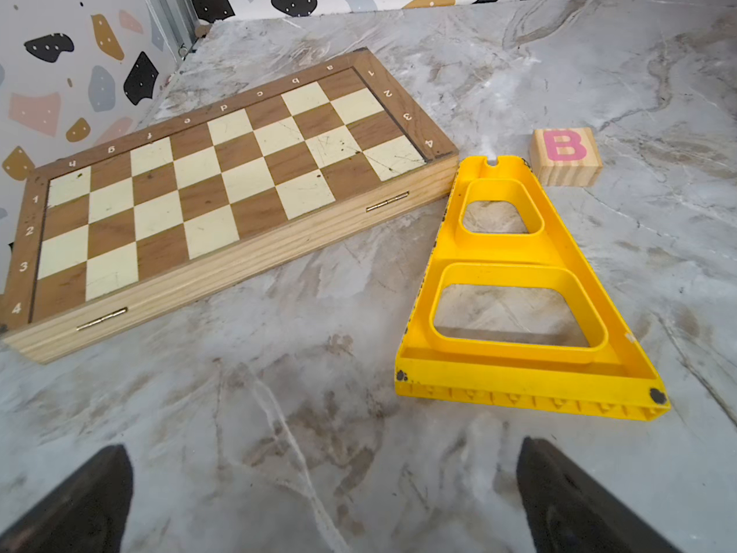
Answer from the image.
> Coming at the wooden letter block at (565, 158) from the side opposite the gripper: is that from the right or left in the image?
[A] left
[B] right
[B] right
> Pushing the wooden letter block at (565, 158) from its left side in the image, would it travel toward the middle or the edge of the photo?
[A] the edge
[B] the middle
[A] the edge
